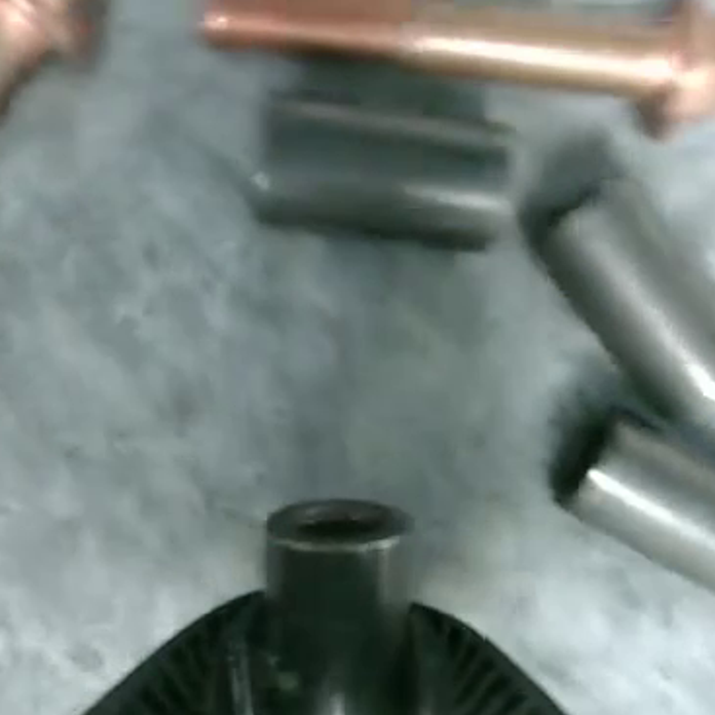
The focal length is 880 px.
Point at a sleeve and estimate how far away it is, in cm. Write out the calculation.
Position in the image: (332, 636)
Opposite edges: (232, 661), (414, 641)
Apparent size = sqrt((414 - 232)^2 + (661 - 641)^2) = 183 px
Real size: about 2.3 cm
Depth = focal length * real size / apparent size = 880 * 2.3 / 183 = 11.1 cm
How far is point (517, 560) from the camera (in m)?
0.136
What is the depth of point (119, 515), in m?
0.127
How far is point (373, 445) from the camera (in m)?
0.131
